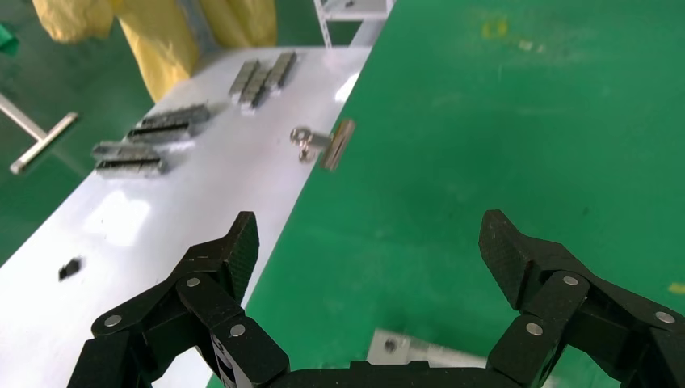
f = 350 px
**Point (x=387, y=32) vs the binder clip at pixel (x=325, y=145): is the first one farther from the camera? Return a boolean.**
True

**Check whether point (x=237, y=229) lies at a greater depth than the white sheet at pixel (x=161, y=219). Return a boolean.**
False

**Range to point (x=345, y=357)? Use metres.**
That's 0.251 m.

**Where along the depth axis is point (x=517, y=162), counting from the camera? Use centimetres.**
It's roughly 32.7 cm from the lens.

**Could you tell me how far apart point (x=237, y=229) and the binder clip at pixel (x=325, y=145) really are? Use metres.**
Somewhere around 0.254 m.

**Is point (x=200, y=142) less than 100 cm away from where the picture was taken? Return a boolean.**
True

